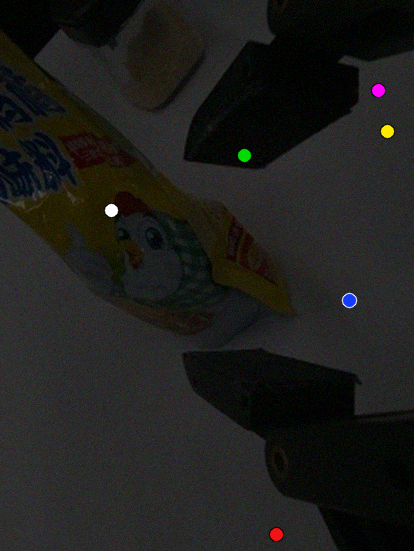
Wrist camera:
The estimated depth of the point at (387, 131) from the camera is 20.3cm.
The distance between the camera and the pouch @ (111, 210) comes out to 13.6cm.
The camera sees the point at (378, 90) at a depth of 21.7cm.
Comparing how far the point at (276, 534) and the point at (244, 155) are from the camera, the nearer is the point at (244, 155).
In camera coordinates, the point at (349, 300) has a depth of 17.4cm.
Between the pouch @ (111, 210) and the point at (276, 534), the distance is 14.6cm.
